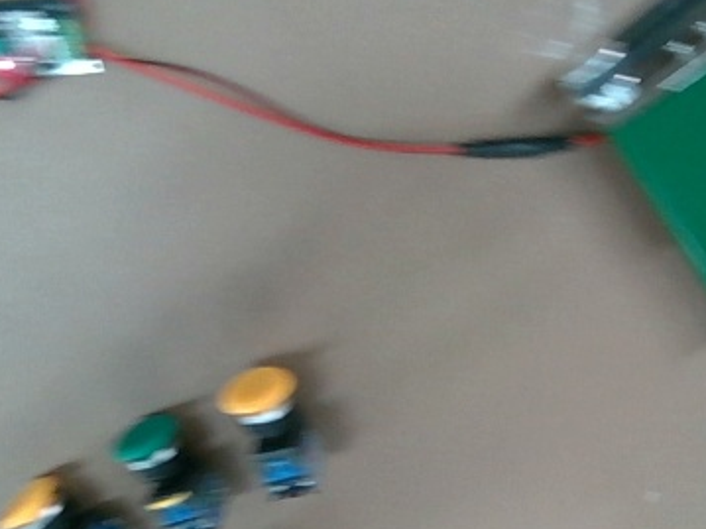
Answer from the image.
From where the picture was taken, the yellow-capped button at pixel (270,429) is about 44 cm away.
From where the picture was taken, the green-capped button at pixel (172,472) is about 47 cm away.
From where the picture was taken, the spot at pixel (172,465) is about 47 cm away.
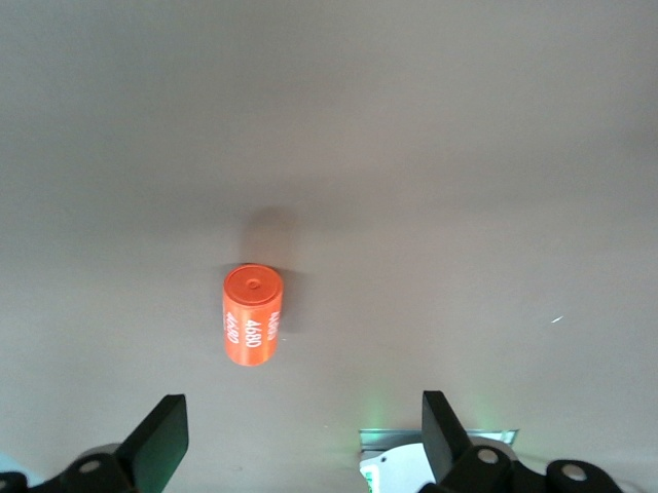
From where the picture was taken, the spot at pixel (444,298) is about 34 cm away.
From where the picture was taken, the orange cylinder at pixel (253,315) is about 30 cm away.
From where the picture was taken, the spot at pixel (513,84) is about 22 cm away.
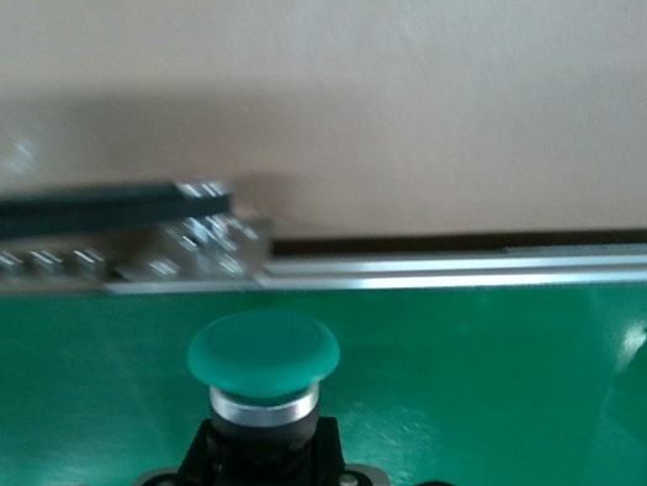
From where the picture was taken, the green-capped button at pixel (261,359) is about 12 cm away.
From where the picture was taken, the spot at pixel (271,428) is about 12 cm away.
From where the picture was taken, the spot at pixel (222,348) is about 12 cm away.
